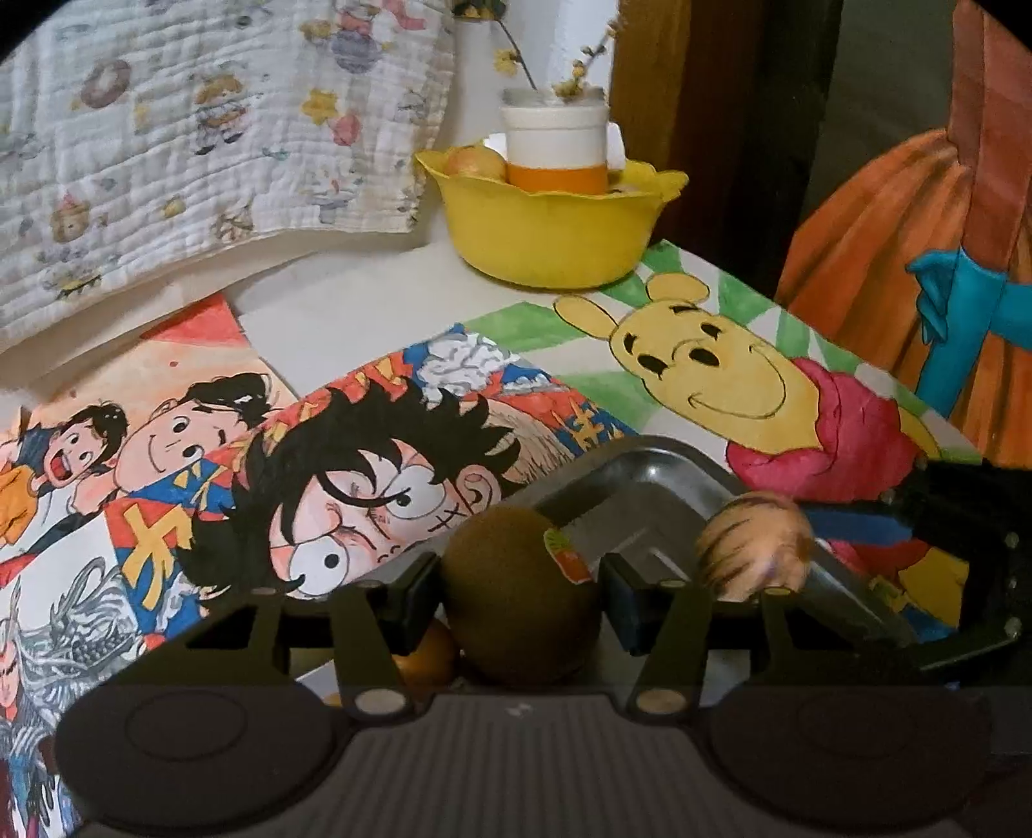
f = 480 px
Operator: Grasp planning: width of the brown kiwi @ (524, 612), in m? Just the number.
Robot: 0.044
